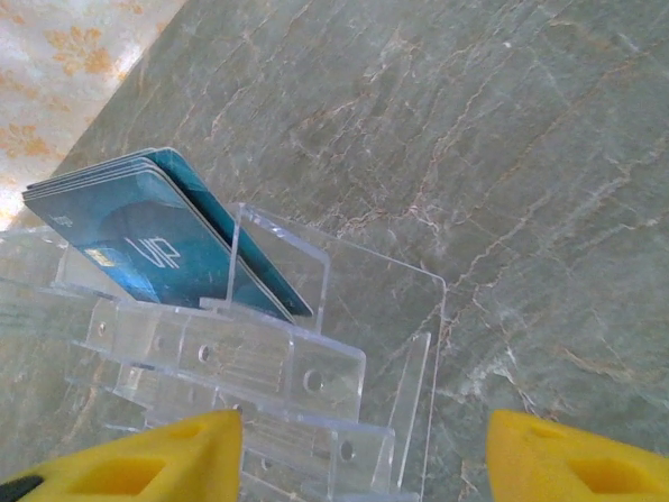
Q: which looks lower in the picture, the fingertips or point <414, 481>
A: point <414, 481>
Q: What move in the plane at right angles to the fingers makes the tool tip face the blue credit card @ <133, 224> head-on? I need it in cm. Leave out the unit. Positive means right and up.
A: [-6.0, 3.3]
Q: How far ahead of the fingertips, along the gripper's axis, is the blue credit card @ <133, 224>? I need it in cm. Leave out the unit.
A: 3.7
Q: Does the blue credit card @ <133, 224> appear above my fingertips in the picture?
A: yes
